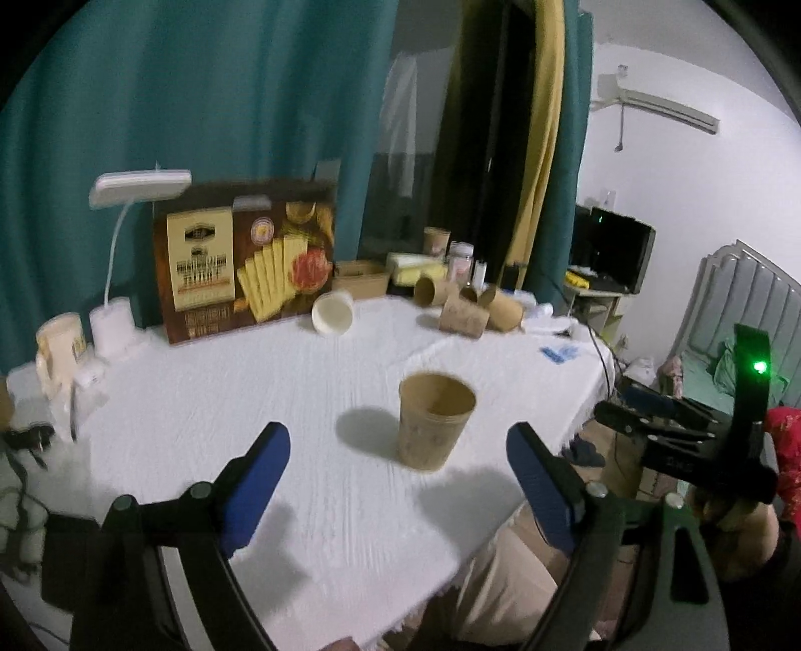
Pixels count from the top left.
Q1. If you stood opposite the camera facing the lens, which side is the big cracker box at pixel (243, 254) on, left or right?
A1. right

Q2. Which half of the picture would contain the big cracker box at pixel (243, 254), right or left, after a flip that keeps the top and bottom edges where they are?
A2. right

